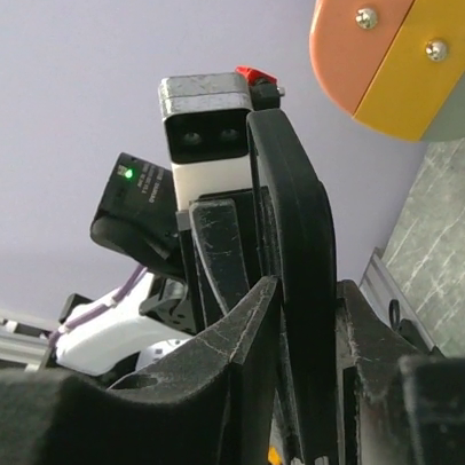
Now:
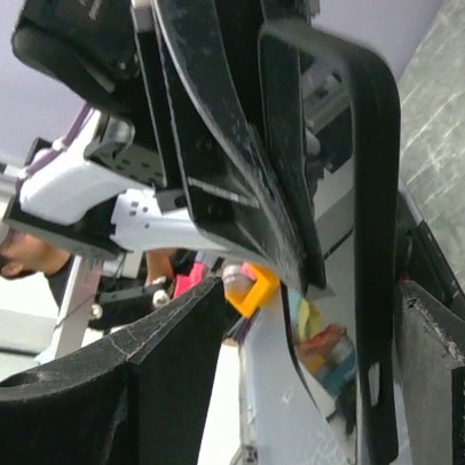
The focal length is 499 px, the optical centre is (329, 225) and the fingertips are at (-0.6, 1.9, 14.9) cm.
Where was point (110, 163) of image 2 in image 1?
[166, 317]
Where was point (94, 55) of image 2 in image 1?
[153, 232]
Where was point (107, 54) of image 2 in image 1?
[163, 228]
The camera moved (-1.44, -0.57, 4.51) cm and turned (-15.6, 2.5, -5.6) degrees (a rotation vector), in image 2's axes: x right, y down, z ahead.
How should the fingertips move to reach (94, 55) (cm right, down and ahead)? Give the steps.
In image 1: (153, 232)
Lens distortion: too large to triangulate
Depth by eye ≈ 25.1 cm
Right of the camera ≈ -12.0 cm
Down from the camera ≈ -8.6 cm
Offset = (right, down, depth) − fingertips = (-12.0, -8.6, 25.1) − (-0.6, 1.9, 14.9) = (-11.4, -10.5, 10.2) cm
Would closing now pinch that exact spot? no
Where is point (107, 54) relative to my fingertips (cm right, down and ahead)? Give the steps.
In image 1: (163, 228)
Lens distortion: too large to triangulate
Depth by eye ≈ 25.2 cm
Right of the camera ≈ -11.4 cm
Down from the camera ≈ -8.7 cm
Offset = (right, down, depth) − fingertips = (-11.4, -8.7, 25.2) − (-0.6, 1.9, 14.9) = (-10.8, -10.6, 10.3) cm
Would closing now pinch that exact spot? no
